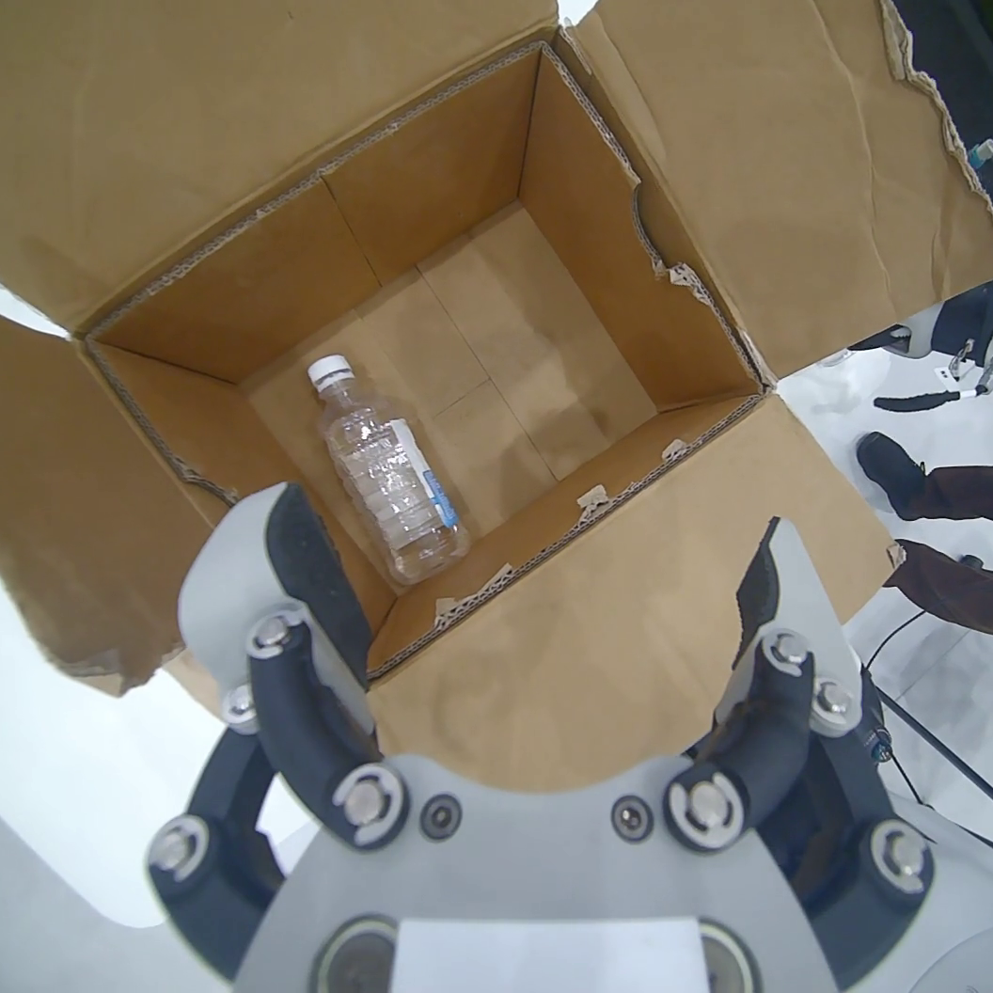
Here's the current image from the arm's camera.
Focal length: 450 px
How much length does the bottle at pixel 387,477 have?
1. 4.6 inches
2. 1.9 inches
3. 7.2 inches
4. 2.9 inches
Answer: 3
